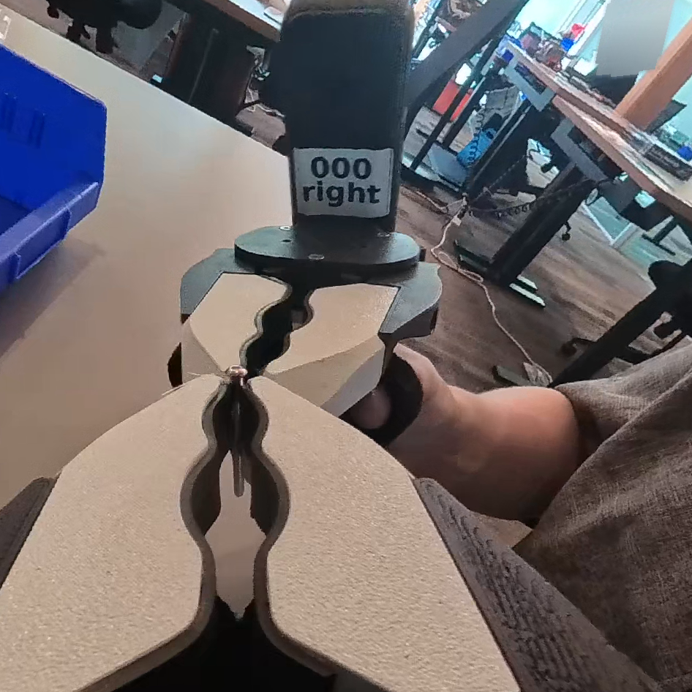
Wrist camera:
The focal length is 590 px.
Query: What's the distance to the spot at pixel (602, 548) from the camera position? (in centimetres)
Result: 34cm
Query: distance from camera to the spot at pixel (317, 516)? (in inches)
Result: 3in
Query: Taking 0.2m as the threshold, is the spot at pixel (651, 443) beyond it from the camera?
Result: Yep
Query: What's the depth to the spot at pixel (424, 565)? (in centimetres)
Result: 8cm
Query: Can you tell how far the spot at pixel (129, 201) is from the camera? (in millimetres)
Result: 561mm
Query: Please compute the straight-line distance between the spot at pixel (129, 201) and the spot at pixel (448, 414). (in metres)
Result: 0.38m
